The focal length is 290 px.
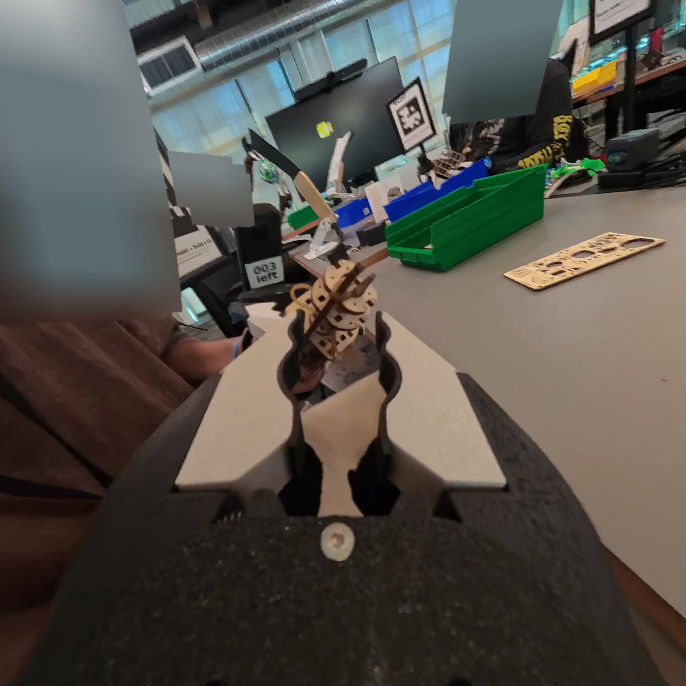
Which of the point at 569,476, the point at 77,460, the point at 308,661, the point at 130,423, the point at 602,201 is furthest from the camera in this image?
the point at 602,201

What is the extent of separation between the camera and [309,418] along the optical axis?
1.333 ft

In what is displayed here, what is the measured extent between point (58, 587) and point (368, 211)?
188.4 cm

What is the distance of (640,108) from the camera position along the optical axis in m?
2.145

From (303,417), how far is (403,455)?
1.189 ft

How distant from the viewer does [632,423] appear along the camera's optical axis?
0.709 ft

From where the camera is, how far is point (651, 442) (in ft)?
0.659

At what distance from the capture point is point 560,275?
16.03 inches

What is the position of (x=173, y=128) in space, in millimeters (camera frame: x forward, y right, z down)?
(4247, -2502, -3171)

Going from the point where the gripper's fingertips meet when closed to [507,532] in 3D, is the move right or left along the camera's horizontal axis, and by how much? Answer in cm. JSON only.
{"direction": "right", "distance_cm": 3.2}

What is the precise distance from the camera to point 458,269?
58.2cm

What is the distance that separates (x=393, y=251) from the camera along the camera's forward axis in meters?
0.725

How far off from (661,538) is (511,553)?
202mm

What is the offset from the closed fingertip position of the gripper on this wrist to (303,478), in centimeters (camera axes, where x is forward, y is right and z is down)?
(15.0, -4.0, 15.7)

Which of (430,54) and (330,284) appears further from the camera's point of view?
(430,54)

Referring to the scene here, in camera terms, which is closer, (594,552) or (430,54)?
(594,552)

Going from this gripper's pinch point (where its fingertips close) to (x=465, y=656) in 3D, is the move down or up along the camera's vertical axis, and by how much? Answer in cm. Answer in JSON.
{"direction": "down", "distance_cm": 5.7}

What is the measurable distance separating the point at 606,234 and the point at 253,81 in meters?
5.687

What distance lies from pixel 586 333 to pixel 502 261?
0.884 ft

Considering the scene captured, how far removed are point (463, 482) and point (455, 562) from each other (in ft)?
0.060

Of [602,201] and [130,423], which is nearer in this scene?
[130,423]

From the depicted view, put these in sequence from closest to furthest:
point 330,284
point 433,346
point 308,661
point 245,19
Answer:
point 308,661
point 330,284
point 433,346
point 245,19

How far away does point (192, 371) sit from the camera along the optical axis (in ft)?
1.277

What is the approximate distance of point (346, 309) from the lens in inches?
5.56

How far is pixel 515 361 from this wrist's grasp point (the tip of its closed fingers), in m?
0.253

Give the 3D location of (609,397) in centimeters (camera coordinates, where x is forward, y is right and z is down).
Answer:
(24.0, 22.2, 4.6)

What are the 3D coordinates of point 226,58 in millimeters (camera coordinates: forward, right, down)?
(3599, -1454, -3559)
